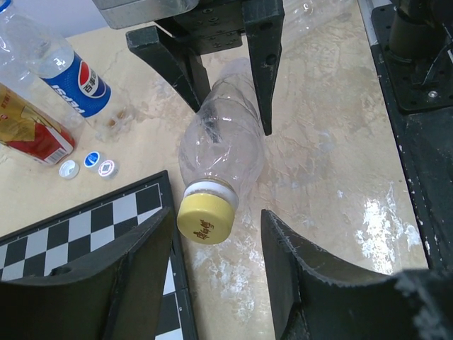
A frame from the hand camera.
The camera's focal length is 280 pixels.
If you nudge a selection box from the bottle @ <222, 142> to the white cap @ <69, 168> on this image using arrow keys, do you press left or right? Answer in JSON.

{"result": "left"}

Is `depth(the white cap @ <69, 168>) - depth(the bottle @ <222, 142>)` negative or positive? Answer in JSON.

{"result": "positive"}

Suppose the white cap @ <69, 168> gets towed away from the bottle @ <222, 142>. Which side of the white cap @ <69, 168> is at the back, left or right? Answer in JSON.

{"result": "right"}

